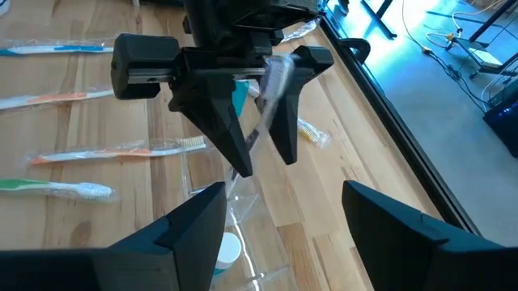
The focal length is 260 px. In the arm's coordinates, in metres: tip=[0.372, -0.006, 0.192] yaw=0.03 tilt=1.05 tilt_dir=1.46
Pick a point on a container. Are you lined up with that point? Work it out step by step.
Container: pixel (243, 218)
Going straight down, the gripper lands at: (226, 285)
Gap right in the picture ≈ 0.013 m
Gap up in the picture ≈ 0.073 m
Picture right, in the arm's axes = (cos(yaw), sin(yaw)) = (cos(0.03), sin(0.03)) = (1.000, 0.030)
Picture up, in the arm's axes = (-sin(yaw), cos(yaw)) = (-0.030, 1.000)
Move = gap right * picture right + gap up * picture up = 0.013 * (1.000, 0.030) + 0.073 * (-0.030, 1.000) = (0.011, 0.073) m
New position = tip + move = (0.372, -0.006) + (0.011, 0.073) = (0.383, 0.067) m
Distance to move = sqrt(0.011^2 + 0.073^2) = 0.074 m
Lined up (within 0.02 m)? 0.074 >= 0.02, so no
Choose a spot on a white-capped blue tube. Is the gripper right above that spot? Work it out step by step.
White-capped blue tube: pixel (227, 247)
Going straight down, the gripper lands at: (226, 285)
Gap right in the picture ≈ -0.013 m
Gap up in the picture ≈ 0.007 m
Picture right, in the arm's axes = (cos(yaw), sin(yaw)) = (cos(0.03), sin(0.03)) = (1.000, 0.030)
Picture up, in the arm's axes = (-sin(yaw), cos(yaw)) = (-0.030, 1.000)
Move = gap right * picture right + gap up * picture up = -0.013 * (1.000, 0.030) + 0.007 * (-0.030, 1.000) = (-0.013, 0.007) m
New position = tip + move = (0.372, -0.006) + (-0.013, 0.007) = (0.359, 0.001) m
Distance to move = sqrt((-0.013)^2 + 0.007^2) = 0.015 m
Lined up (within 0.02 m)? 0.015 < 0.02, so yes
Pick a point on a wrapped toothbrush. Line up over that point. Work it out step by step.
Wrapped toothbrush: pixel (269, 95)
Going straight down, the gripper lands at: (226, 285)
Gap right in the picture ≈ 0.005 m
Gap up in the picture ≈ 0.116 m
Picture right, in the arm's axes = (cos(yaw), sin(yaw)) = (cos(0.03), sin(0.03)) = (1.000, 0.030)
Picture up, in the arm's axes = (-sin(yaw), cos(yaw)) = (-0.030, 1.000)
Move = gap right * picture right + gap up * picture up = 0.005 * (1.000, 0.030) + 0.116 * (-0.030, 1.000) = (0.002, 0.116) m
New position = tip + move = (0.372, -0.006) + (0.002, 0.116) = (0.374, 0.110) m
Distance to move = sqrt(0.002^2 + 0.116^2) = 0.116 m
Lined up before the move (within 0.02 m)? 0.116 >= 0.02, so no
